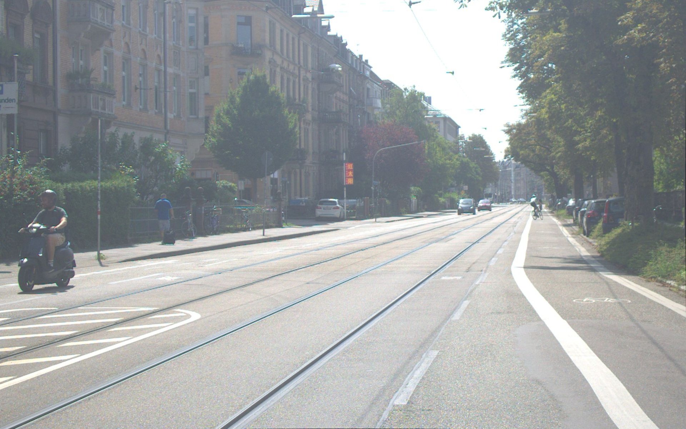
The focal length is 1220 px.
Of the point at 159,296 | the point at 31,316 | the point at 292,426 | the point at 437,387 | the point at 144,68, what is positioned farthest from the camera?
the point at 144,68

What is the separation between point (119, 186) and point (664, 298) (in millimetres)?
22922

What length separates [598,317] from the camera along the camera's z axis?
15.1 metres

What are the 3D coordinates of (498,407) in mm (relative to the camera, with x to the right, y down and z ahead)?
(1134, 1410, 8799)

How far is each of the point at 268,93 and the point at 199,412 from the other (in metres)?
64.4

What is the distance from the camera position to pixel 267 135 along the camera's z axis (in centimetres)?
7104

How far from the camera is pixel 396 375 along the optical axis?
1039 cm

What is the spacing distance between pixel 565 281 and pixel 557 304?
486 centimetres

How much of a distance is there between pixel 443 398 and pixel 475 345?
3288mm

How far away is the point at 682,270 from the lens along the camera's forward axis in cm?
2104

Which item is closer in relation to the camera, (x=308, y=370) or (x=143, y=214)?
(x=308, y=370)

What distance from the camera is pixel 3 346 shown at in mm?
12944

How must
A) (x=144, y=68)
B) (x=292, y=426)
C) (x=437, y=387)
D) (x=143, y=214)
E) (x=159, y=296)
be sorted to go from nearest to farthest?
(x=292, y=426)
(x=437, y=387)
(x=159, y=296)
(x=143, y=214)
(x=144, y=68)

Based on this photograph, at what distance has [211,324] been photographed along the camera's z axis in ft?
48.7

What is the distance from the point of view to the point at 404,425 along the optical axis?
8.19 metres

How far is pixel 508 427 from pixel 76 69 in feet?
146

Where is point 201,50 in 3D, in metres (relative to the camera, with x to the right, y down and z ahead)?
(-7.73, -8.75, 67.82)

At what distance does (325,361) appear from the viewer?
11501 mm

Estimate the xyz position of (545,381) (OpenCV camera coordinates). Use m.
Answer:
(1.66, 1.38, 9.95)

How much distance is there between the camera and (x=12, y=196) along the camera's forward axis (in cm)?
3014

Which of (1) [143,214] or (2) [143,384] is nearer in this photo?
(2) [143,384]

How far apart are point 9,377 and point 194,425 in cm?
312

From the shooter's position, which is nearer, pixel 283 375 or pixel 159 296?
pixel 283 375
